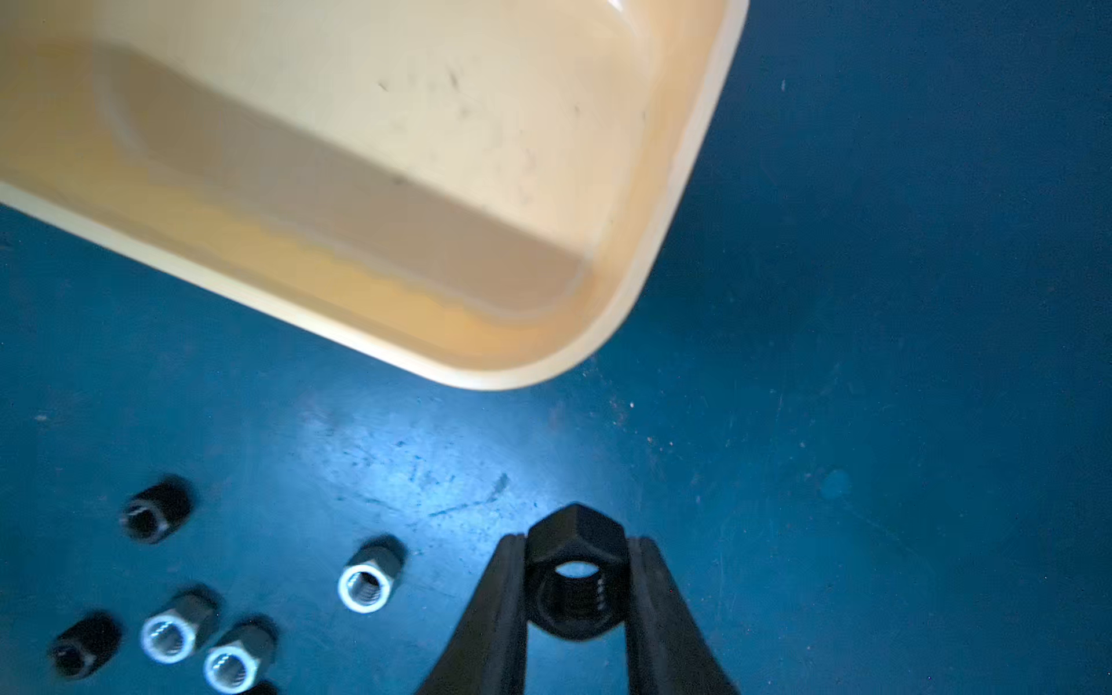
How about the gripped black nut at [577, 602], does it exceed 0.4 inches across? yes
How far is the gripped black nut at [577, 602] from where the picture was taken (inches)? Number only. 3.4
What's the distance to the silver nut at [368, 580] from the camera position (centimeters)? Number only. 19.3
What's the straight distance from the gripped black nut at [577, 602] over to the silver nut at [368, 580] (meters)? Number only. 0.157
